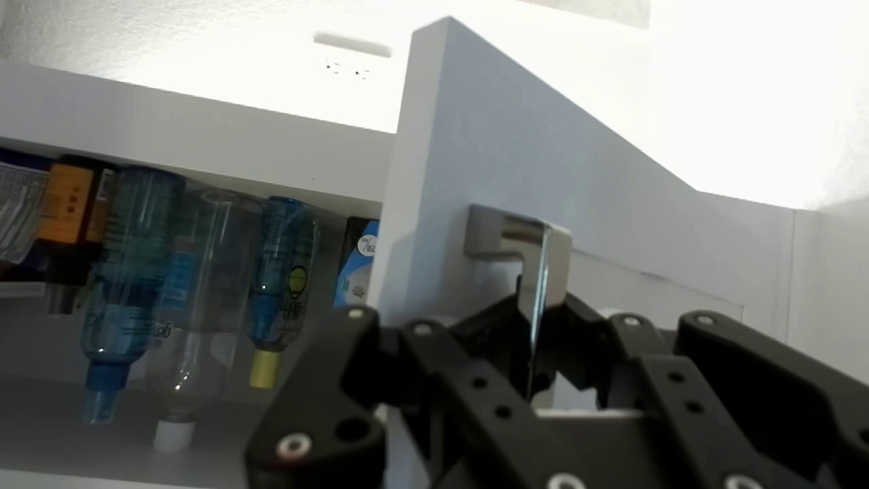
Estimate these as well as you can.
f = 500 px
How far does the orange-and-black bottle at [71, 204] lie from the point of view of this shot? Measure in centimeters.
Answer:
~37.8 cm
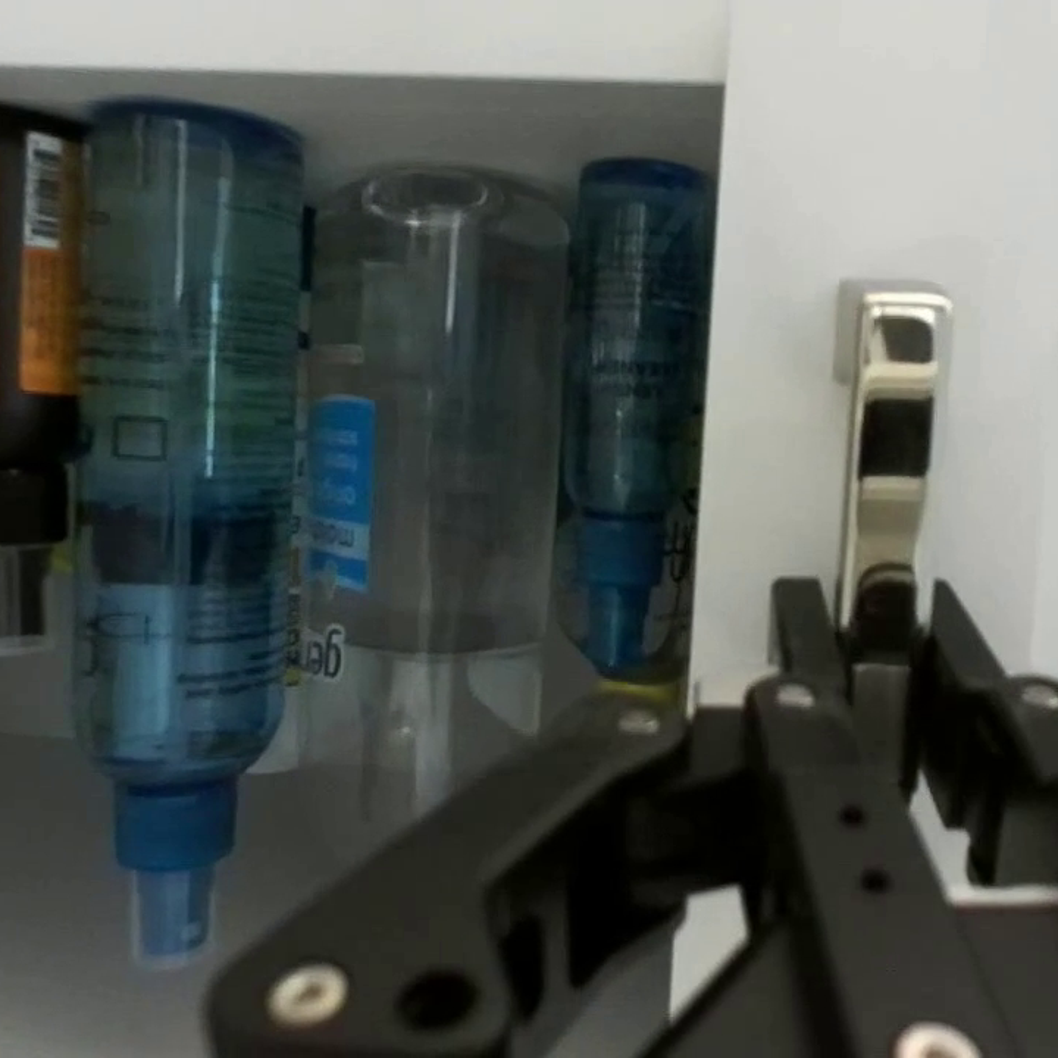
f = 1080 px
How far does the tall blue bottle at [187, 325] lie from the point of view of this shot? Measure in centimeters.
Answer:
~24.1 cm
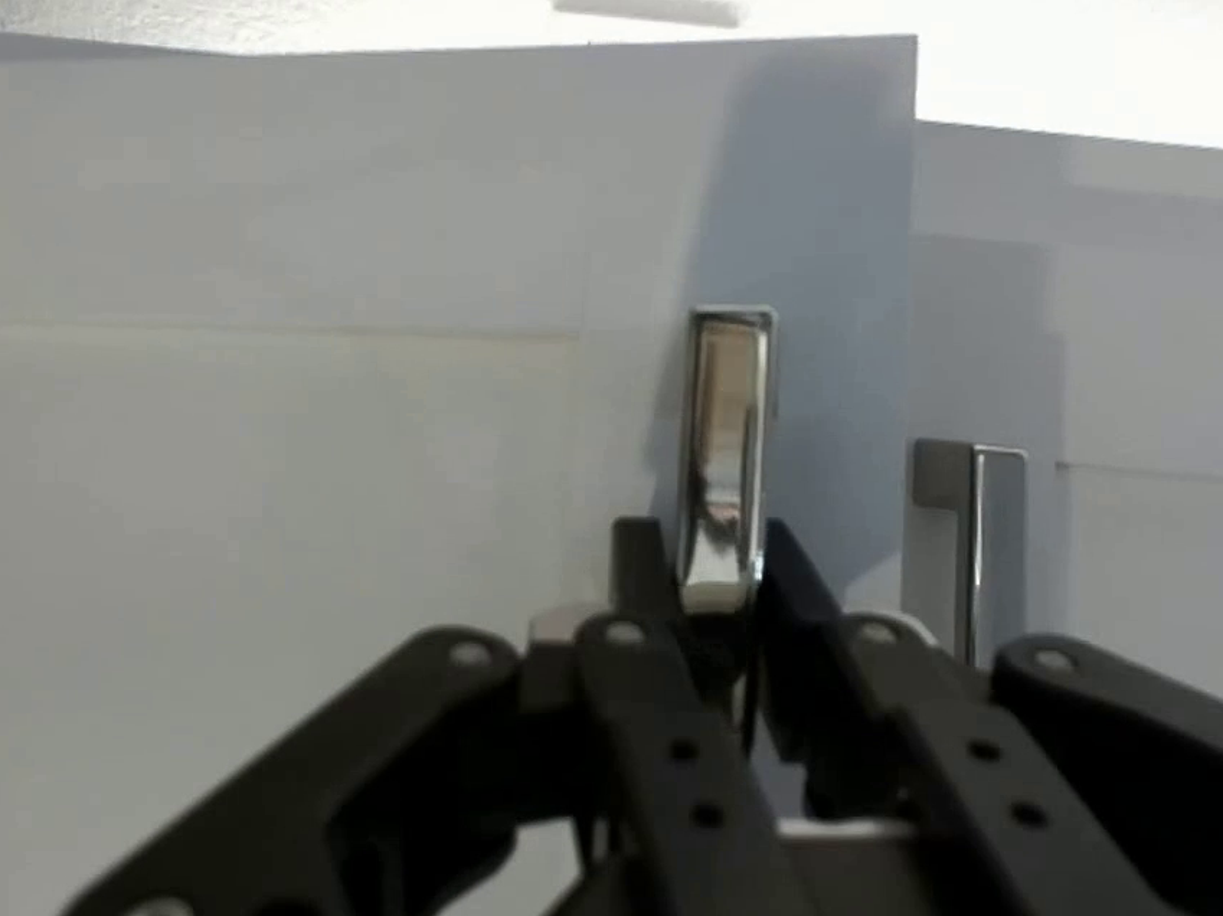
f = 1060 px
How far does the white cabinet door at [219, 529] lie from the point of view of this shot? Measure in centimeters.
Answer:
~25.6 cm
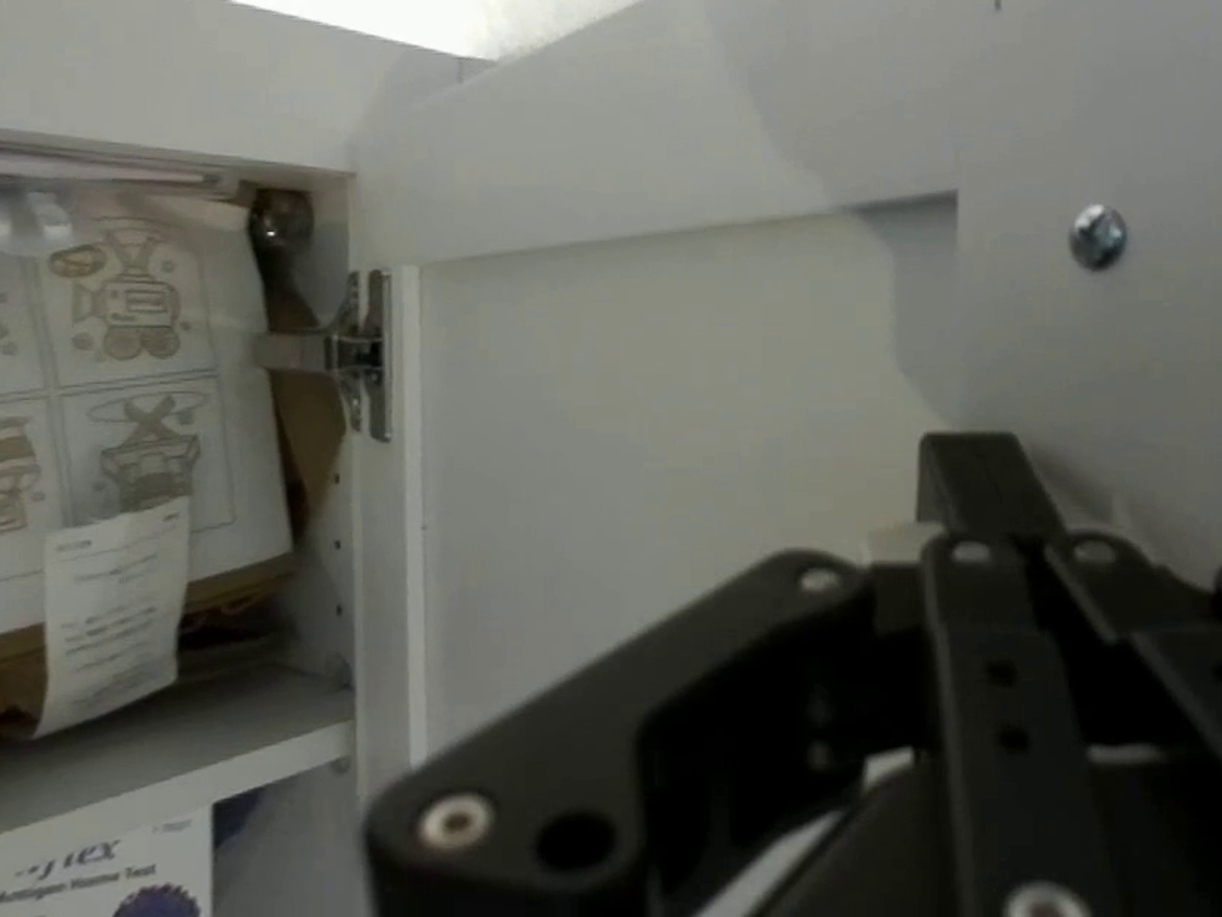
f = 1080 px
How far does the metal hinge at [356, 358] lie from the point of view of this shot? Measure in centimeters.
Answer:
~41.9 cm
